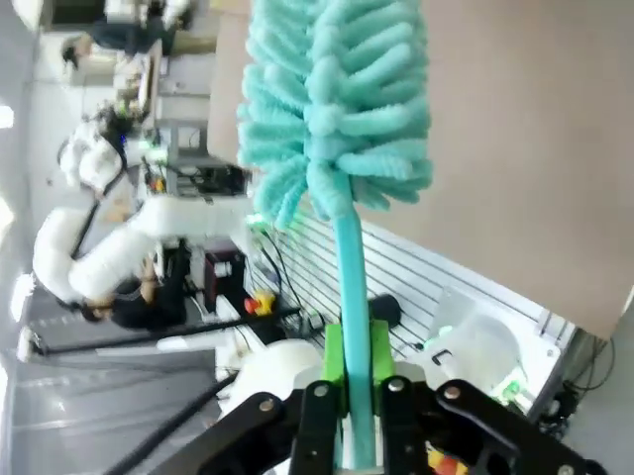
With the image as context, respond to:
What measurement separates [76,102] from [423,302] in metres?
6.22

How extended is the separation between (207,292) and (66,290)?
1703 mm

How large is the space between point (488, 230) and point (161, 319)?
9.114ft

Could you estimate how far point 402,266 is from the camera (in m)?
0.67

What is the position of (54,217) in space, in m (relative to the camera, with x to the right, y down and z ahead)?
(-0.747, -0.089, 0.875)

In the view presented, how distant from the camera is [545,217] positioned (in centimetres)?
32.1

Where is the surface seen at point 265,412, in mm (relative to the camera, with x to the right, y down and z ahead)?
(-13, 48, 97)

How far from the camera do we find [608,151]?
9.86 inches

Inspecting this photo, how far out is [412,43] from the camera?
0.10 meters

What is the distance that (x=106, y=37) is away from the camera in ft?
6.29

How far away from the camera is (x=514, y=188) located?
34.8cm

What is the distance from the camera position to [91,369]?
10.979 feet

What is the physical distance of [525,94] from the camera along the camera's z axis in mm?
315

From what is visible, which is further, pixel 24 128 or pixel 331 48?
pixel 24 128

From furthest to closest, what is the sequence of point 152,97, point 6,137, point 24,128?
point 24,128, point 6,137, point 152,97

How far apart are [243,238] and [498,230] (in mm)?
812

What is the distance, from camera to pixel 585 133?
0.27 meters

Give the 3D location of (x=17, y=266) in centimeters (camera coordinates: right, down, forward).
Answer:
(-415.4, 27.5, 393.3)

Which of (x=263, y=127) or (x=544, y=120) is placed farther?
(x=544, y=120)

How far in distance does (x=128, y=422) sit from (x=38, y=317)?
2.26 meters

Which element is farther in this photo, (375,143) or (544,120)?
(544,120)

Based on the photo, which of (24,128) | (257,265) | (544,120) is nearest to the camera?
(544,120)

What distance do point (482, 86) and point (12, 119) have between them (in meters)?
5.64
